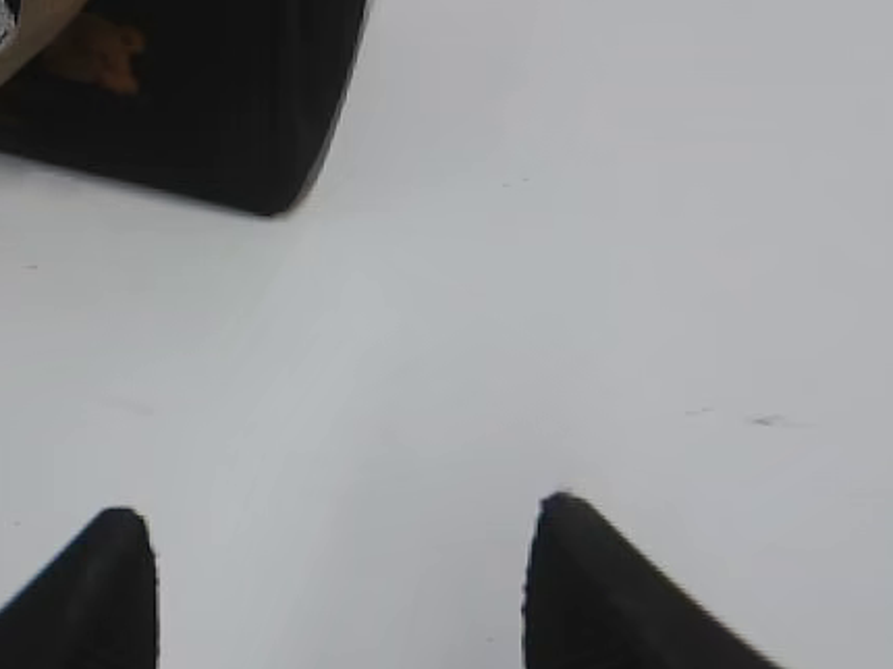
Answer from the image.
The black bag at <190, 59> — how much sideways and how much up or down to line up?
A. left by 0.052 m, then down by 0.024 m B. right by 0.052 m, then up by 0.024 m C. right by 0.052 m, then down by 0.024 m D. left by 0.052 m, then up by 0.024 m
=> D.
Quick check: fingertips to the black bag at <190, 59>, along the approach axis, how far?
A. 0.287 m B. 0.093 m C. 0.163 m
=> A.
